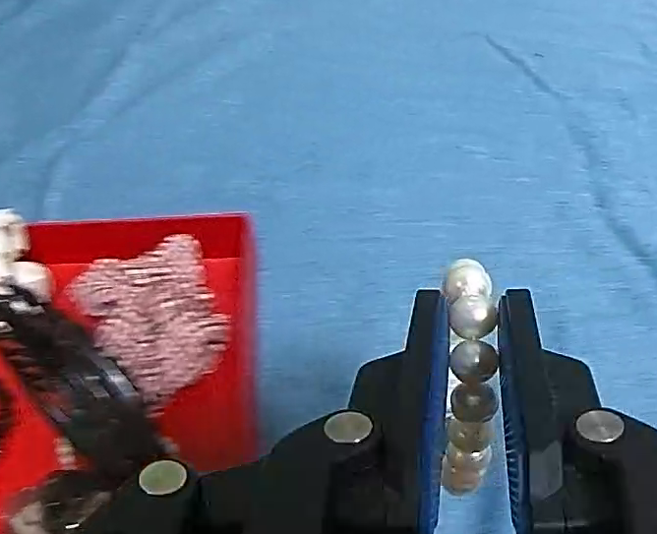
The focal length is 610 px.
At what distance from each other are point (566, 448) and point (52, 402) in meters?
0.236

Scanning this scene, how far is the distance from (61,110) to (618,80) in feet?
1.410

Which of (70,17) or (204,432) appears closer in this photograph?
(204,432)

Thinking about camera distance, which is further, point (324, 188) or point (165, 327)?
point (324, 188)

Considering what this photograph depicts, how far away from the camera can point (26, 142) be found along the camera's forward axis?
411 mm

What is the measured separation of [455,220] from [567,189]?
0.074m

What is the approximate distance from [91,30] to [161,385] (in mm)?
364

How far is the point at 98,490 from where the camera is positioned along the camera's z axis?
0.227m

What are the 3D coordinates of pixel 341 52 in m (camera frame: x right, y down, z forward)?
(0.007, -0.164, 0.447)

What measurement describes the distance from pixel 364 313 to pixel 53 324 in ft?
0.507

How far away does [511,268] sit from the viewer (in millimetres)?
317

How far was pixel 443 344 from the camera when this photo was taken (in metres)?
0.109

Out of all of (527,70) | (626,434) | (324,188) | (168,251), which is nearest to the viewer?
(626,434)

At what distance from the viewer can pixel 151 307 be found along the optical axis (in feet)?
0.946

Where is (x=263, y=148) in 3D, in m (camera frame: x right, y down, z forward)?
(-0.044, -0.075, 0.390)

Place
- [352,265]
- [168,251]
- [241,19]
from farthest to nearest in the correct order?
[241,19] > [352,265] > [168,251]

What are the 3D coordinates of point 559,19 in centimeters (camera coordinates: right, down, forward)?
(19.1, -20.8, 45.2)

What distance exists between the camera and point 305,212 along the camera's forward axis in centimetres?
35.6

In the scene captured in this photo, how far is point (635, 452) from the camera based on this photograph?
2.78 inches

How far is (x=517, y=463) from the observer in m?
0.079

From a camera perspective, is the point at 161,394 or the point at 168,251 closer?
the point at 161,394

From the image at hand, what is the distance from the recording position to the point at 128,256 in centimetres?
32.8

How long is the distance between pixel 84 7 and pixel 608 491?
0.586 meters
